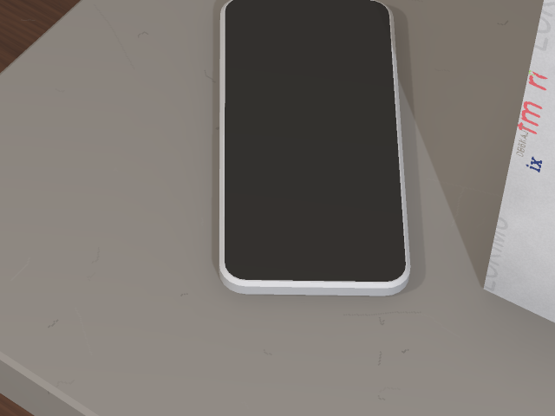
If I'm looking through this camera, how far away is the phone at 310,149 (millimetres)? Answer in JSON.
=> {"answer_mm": 827}
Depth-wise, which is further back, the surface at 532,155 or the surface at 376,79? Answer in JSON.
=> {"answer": "surface at 376,79"}
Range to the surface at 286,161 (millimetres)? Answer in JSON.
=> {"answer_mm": 822}
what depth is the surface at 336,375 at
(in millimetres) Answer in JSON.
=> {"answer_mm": 770}
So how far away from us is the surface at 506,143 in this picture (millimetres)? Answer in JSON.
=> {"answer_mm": 844}
